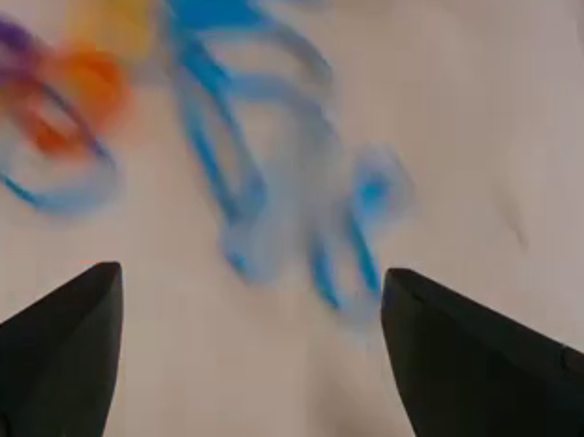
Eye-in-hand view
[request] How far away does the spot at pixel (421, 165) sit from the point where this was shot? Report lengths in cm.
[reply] 26 cm or so.
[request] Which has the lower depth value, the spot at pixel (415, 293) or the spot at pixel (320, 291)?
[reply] The spot at pixel (415, 293) is closer.
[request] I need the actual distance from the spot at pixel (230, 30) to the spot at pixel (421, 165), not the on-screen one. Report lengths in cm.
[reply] 10 cm
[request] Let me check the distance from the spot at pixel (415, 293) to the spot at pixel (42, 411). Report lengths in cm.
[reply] ~6 cm
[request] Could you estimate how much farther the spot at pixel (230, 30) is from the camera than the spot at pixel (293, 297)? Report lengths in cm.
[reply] 4 cm farther.
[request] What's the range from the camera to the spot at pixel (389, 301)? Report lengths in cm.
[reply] Roughly 11 cm from the viewpoint.
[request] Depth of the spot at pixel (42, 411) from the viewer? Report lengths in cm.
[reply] The camera is 7 cm from the spot at pixel (42, 411).
